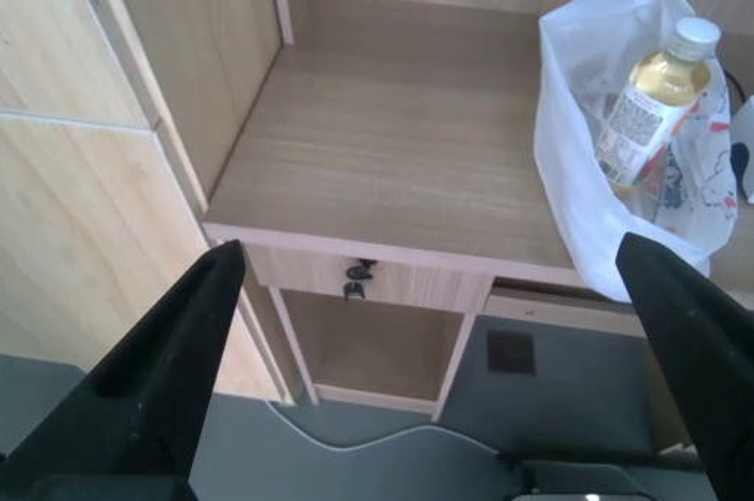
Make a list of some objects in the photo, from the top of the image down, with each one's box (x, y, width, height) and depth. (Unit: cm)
white plastic bag: [534, 0, 204, 302]; 57.3 cm
clear plastic bottle: [596, 18, 126, 177]; 43.2 cm

